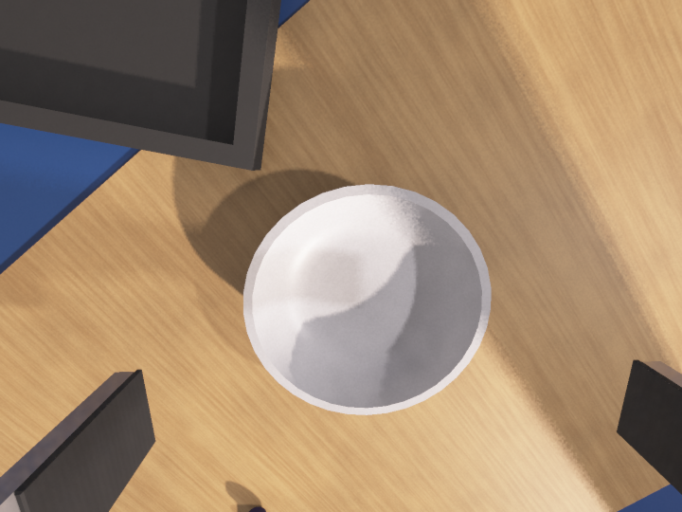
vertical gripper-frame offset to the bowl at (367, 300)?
0.3 centimeters up

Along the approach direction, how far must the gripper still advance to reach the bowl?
About 5.2 centimeters

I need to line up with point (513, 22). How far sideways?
4.5 centimeters to the right

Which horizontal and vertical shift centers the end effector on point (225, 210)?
5.2 centimeters to the left and 3.7 centimeters up

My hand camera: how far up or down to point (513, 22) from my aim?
9.7 centimeters up

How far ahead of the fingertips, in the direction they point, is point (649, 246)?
About 5.8 centimeters

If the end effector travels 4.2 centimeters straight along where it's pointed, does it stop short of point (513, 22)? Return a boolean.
True

